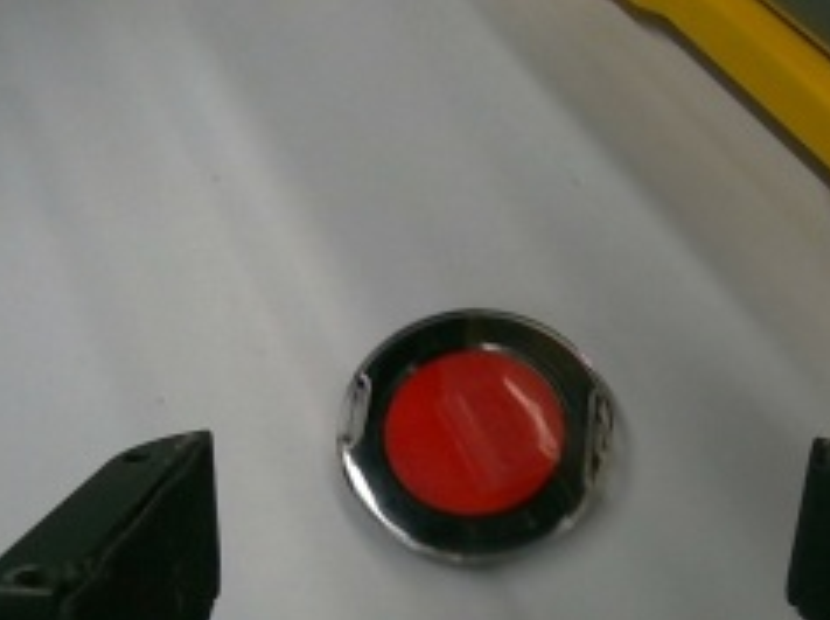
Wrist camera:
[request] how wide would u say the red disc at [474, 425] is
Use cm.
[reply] around 4.0 cm
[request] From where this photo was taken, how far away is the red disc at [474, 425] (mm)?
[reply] around 173 mm
